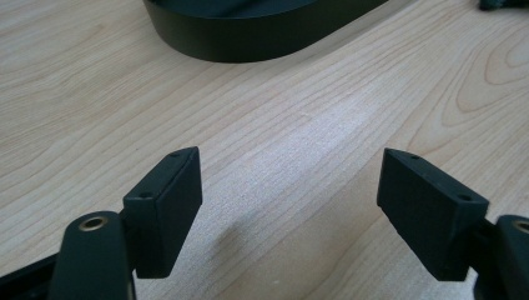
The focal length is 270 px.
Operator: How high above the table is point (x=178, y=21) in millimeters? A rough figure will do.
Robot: 25 mm
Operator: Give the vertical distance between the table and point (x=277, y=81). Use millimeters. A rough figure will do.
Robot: 0 mm
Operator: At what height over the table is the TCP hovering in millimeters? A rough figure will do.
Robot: 18 mm
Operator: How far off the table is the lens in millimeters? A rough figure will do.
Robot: 118 mm
